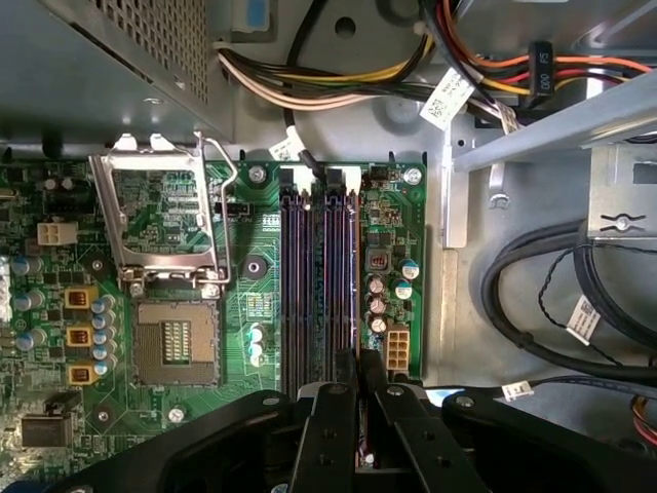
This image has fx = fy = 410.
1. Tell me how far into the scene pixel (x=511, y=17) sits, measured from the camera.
approx. 0.144 m
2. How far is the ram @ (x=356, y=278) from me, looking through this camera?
approx. 0.182 m
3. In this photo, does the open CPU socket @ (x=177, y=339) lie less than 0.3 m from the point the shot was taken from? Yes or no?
yes
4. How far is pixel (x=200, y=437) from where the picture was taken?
approx. 0.091 m
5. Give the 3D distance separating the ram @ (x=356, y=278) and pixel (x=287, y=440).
approx. 0.089 m
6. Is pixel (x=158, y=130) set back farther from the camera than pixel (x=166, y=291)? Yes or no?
no
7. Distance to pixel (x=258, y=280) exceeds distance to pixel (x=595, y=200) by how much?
approx. 0.045 m
